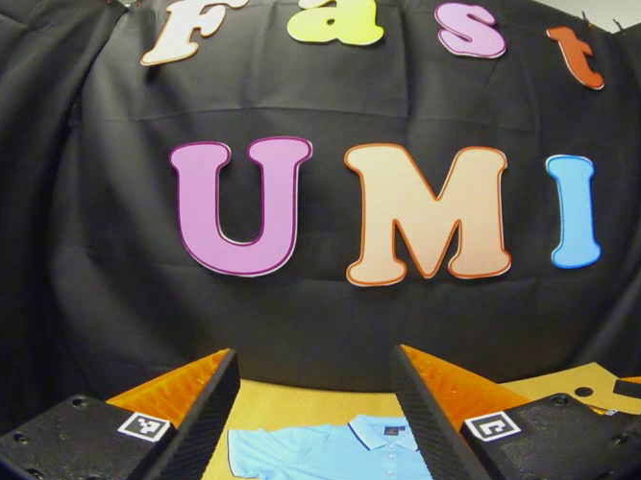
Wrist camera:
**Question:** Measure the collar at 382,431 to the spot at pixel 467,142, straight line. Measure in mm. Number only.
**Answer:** 645

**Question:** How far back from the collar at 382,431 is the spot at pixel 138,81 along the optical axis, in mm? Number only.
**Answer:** 120

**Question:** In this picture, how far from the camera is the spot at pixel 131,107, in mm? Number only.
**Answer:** 574

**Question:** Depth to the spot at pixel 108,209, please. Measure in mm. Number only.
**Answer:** 589

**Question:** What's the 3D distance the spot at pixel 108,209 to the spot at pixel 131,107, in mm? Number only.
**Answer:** 289

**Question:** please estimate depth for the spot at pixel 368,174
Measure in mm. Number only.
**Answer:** 535

